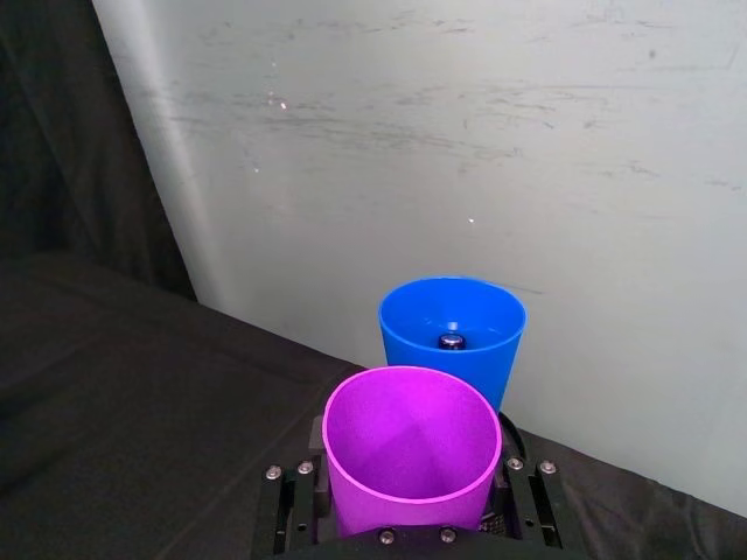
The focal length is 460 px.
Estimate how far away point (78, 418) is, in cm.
39.4
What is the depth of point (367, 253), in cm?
75.8
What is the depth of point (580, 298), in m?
0.593
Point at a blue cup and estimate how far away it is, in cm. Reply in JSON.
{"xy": [424, 309], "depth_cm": 22.5}
